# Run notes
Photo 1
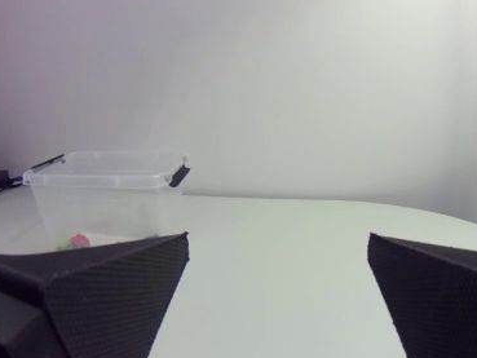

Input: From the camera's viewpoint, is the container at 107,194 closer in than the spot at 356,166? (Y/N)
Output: Y
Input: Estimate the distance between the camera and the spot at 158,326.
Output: 84 millimetres
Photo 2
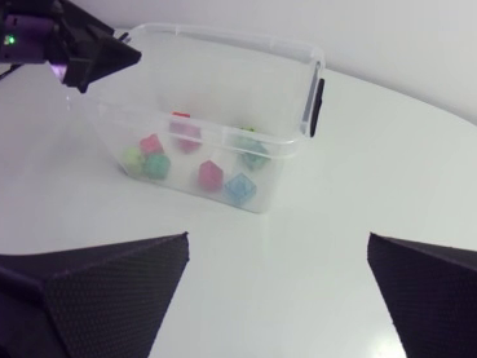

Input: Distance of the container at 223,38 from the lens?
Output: 372 millimetres
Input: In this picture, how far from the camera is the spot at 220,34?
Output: 369 millimetres
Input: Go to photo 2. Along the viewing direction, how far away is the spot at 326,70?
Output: 607 millimetres
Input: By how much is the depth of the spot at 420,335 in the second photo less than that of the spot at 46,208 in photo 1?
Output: 369 millimetres
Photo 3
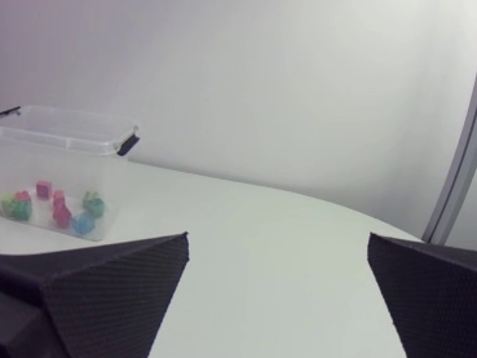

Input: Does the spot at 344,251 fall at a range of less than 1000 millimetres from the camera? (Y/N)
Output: Y
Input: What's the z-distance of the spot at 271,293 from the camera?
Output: 420 millimetres
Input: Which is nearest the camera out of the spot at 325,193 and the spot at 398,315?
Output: the spot at 398,315
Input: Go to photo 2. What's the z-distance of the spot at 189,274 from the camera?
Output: 358 millimetres
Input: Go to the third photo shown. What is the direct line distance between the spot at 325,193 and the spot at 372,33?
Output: 493 millimetres
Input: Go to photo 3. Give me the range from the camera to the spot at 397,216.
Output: 884 millimetres
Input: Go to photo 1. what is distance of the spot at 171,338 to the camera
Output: 328 millimetres
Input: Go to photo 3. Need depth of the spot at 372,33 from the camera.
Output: 674 millimetres
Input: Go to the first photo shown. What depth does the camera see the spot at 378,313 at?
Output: 347 millimetres
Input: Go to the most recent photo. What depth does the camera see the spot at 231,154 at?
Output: 819 millimetres
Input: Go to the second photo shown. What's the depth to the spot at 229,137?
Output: 258 millimetres
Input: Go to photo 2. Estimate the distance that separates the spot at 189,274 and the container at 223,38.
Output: 316 millimetres
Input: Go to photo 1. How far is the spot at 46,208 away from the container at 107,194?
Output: 147 millimetres
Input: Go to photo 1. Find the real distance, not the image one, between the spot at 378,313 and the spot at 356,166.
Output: 494 millimetres
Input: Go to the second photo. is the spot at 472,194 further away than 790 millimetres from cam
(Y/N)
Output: N
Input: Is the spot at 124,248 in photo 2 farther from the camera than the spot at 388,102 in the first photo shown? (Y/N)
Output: N
